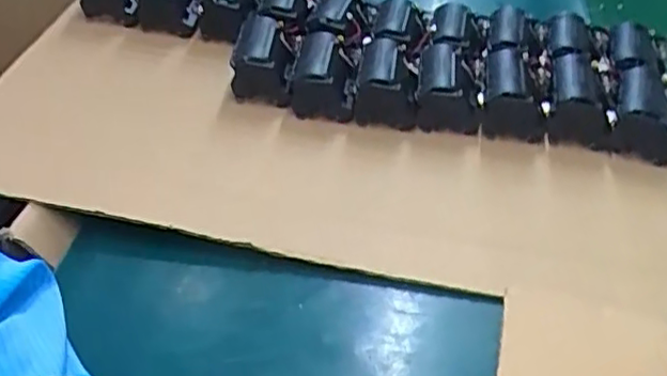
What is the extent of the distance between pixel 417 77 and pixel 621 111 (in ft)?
0.472

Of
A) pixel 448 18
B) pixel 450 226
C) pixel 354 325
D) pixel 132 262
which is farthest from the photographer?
pixel 448 18

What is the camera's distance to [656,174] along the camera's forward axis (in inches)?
18.64

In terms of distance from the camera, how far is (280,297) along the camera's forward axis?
0.410 metres

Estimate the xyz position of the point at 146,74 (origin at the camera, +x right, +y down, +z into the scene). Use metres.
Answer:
(-0.144, -0.088, 0.525)

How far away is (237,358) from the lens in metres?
0.380

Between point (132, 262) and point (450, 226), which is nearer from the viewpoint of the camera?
point (132, 262)

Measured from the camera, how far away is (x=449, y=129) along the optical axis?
0.501 meters

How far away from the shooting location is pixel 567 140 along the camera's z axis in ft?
1.618

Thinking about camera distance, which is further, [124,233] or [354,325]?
[124,233]

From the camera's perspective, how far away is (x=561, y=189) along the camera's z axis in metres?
0.464

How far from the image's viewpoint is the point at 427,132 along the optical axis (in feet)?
1.651

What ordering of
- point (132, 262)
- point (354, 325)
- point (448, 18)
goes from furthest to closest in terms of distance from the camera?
point (448, 18), point (132, 262), point (354, 325)

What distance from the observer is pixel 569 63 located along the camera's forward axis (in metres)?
0.498

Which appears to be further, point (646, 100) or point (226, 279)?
point (646, 100)

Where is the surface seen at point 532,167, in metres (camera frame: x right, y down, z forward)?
(0.141, -0.015, 0.482)

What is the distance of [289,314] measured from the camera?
401 mm

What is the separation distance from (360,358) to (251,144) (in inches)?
8.17

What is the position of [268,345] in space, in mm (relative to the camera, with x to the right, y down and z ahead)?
(-37, 90, 387)

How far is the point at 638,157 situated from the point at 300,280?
0.834ft

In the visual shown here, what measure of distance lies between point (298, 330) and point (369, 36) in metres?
0.248

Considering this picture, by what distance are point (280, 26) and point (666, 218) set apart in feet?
1.001

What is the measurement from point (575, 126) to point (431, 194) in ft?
0.372
